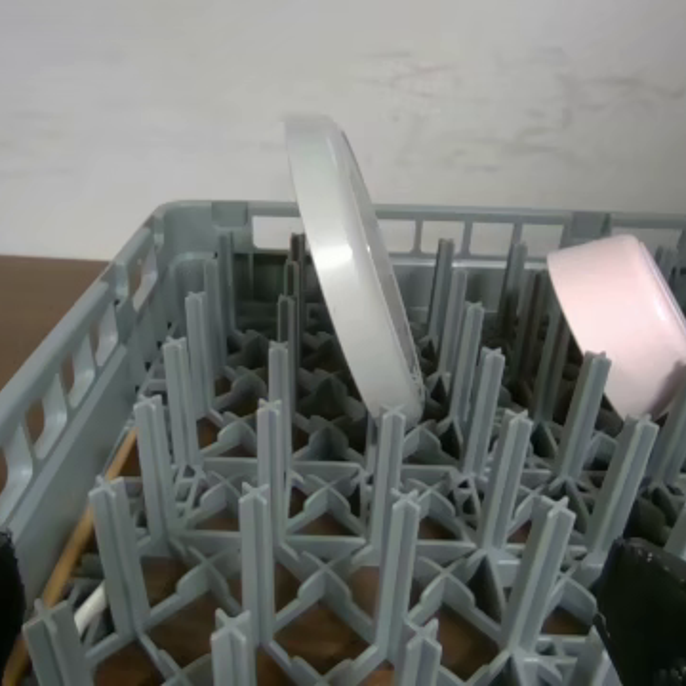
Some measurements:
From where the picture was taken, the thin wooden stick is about 0.281m away.
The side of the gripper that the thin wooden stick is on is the left.
